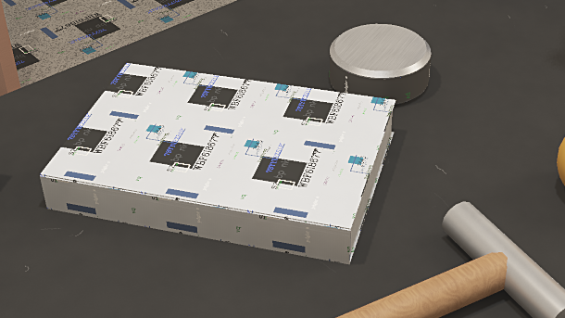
> Determine the distance from the book @ 226,160 to the hammer @ 408,310. (in cm)
18.4 centimeters
> Give me the depth of the hammer @ 408,310. (in cm)
59.0 centimeters
> How much distance lies between the spot at pixel 486,156 and the can @ 380,62, point to point, in cm?
11.8 centimeters
> Estimate the camera's range to the book @ 226,160. (in cm)
69.8 centimeters
> I'm wondering how far the spot at pixel 412,34 is from the spot at pixel 411,128. (in cm)
9.5 centimeters
> What is the direct line distance between the spot at pixel 96,140 and the spot at pixel 189,210, in cm?
10.5 centimeters
